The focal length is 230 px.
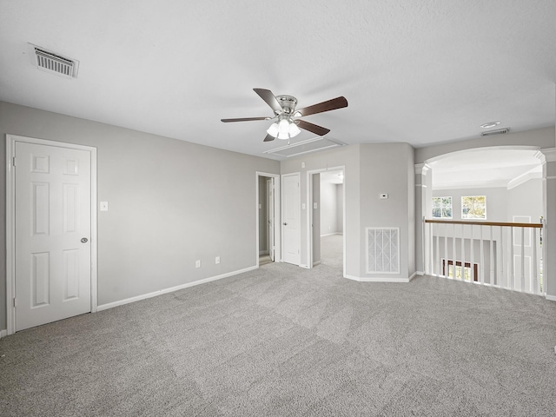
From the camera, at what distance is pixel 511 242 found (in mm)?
3771

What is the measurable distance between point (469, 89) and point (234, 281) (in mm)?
4091

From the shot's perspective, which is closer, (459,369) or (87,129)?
(459,369)

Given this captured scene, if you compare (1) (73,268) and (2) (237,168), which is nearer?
(1) (73,268)

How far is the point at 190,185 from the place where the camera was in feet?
13.0

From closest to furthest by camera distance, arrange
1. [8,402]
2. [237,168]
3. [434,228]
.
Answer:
[8,402]
[237,168]
[434,228]

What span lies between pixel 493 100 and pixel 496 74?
0.64m

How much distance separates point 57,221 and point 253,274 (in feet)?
10.0

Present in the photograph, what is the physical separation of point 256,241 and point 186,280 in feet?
5.40

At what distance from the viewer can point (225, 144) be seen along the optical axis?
4.12 metres

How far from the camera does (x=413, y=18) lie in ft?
4.60

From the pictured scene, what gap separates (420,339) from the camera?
235 cm

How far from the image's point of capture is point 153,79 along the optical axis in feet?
6.72

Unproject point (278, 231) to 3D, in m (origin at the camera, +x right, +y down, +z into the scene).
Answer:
(0.01, 0.55, 5.61)

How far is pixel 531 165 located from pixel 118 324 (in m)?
10.2

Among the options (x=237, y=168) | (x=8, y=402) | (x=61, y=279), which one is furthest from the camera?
(x=237, y=168)

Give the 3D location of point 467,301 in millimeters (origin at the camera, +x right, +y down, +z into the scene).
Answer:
(2637, 1285, 3248)

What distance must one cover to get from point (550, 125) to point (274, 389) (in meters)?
4.75

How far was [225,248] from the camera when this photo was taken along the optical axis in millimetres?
4492

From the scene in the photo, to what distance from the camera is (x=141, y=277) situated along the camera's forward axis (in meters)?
3.41

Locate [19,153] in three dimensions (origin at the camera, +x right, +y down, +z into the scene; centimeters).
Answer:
(-279, -59, 252)

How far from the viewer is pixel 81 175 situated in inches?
115

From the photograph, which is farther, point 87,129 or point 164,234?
point 164,234
